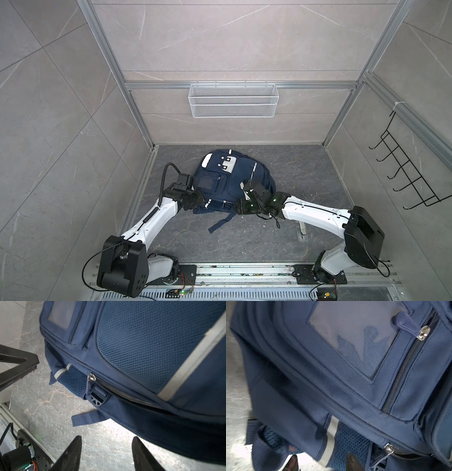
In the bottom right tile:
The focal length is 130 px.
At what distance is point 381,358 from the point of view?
14.1 cm

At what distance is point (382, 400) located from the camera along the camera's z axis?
0.15 m

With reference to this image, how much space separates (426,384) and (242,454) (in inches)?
8.81

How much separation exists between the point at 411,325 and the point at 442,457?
174 mm

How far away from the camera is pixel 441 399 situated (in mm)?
179

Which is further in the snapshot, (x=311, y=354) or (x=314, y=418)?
(x=314, y=418)

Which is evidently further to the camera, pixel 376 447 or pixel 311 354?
pixel 376 447

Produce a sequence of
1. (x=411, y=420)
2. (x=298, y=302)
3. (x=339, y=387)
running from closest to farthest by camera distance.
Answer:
(x=298, y=302) → (x=339, y=387) → (x=411, y=420)

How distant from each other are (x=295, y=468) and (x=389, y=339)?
13.5cm

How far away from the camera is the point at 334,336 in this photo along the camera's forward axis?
0.12 meters

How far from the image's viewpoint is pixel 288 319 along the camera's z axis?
94 mm

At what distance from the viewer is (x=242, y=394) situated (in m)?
0.14

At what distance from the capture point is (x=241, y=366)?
0.433ft

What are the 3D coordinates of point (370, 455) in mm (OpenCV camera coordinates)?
(39, 85, 178)

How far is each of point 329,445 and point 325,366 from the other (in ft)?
0.26

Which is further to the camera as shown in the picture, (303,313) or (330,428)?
(330,428)

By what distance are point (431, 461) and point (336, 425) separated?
0.20 metres

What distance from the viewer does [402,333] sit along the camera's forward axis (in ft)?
0.49

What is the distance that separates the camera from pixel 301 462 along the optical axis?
7.16 inches

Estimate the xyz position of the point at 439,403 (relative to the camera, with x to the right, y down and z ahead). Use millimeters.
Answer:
(122, 20, 179)

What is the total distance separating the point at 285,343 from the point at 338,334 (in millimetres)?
46

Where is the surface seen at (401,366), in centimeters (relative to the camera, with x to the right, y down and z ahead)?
(6.5, -1.9, 15.1)

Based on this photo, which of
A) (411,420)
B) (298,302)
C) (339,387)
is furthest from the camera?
(411,420)
